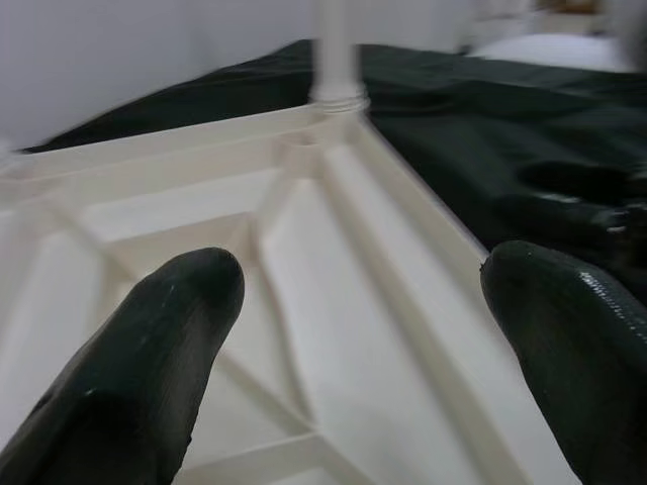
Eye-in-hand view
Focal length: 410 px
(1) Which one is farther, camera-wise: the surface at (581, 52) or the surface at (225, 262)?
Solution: The surface at (581, 52) is the more distant one.
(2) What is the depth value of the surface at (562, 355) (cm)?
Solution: It's about 7.1 cm away.
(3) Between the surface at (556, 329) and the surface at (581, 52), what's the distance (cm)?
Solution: Looks like 99.9 cm.
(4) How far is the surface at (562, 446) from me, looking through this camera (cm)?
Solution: 7.3 cm, roughly.
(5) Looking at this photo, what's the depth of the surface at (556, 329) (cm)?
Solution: That's 7.1 cm.
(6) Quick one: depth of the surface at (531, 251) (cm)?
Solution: I'd say 8.5 cm.
